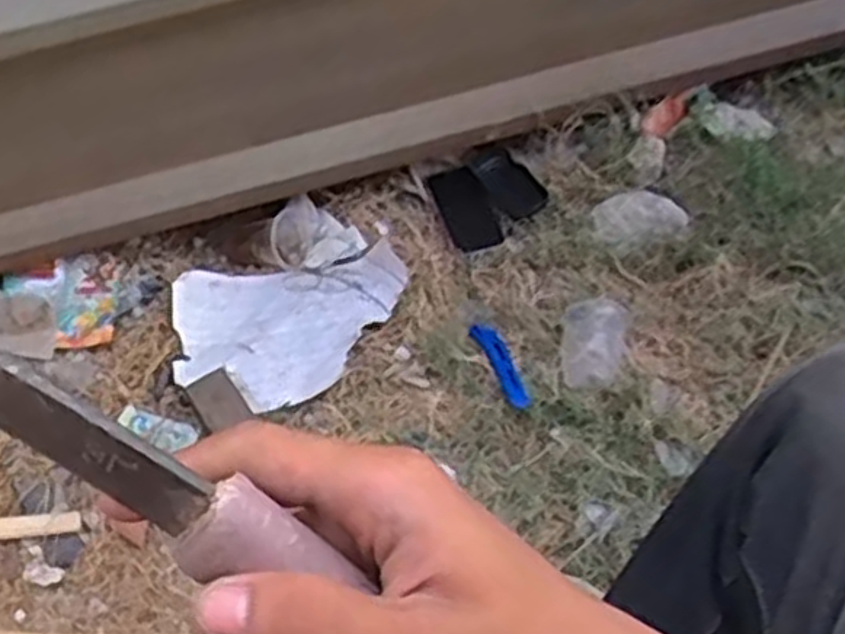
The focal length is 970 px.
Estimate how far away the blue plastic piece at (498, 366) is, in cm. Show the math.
Endpoints: (478, 323), (527, 410)
Real size ~ 10.9 cm
Size in pixels = sqrt((527 - 478)**2 + (410 - 323)**2) = 100 px
Depth = focal length * real size / size in pixels = 970 * 10.9 / 100 = 105.7 cm
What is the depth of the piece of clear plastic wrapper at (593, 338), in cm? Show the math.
Endpoints: (593, 298), (593, 389)
Real size ~ 9.8 cm
Size in pixels = 389 - 298 = 91 px
Depth = focal length * real size / size in pixels = 970 * 9.8 / 91 = 104.5 cm
